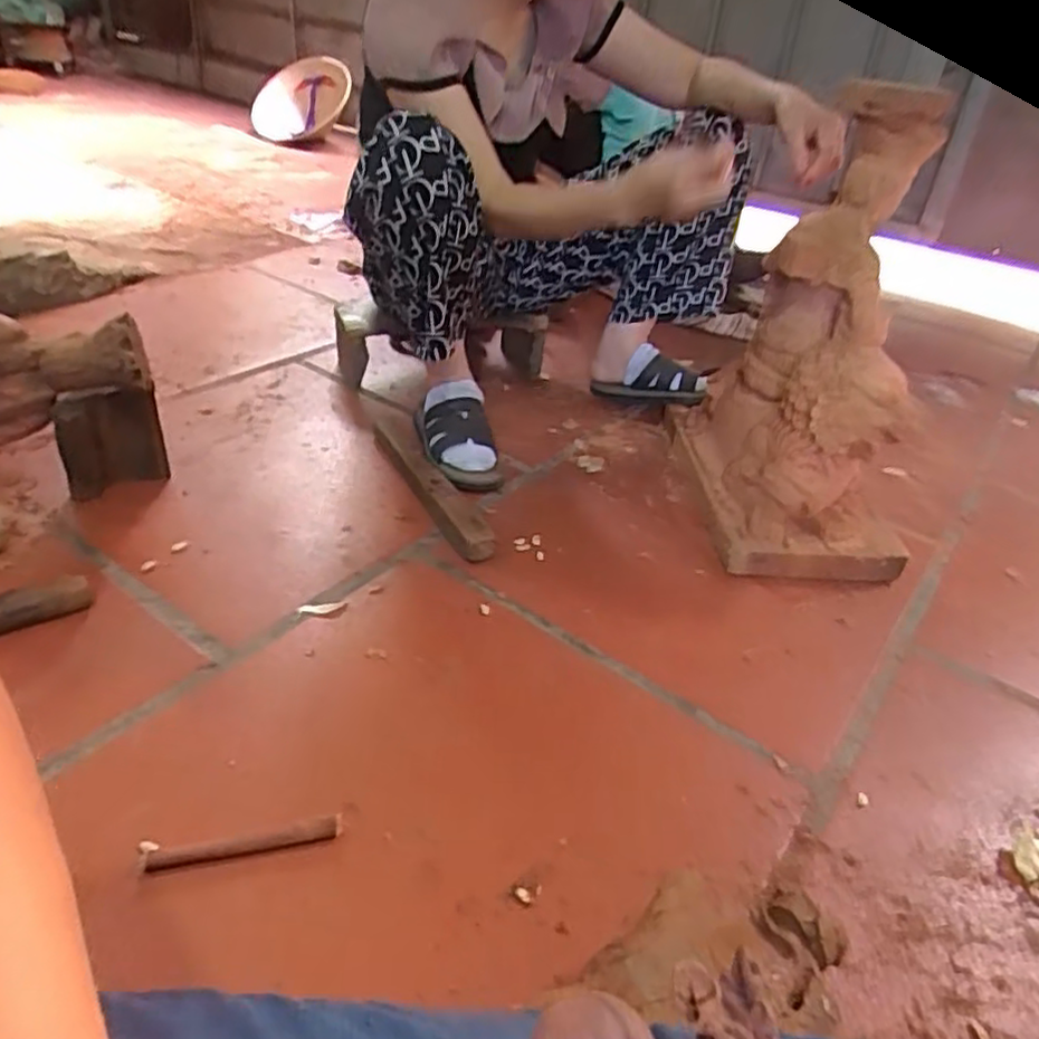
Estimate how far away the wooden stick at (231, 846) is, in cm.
58.9
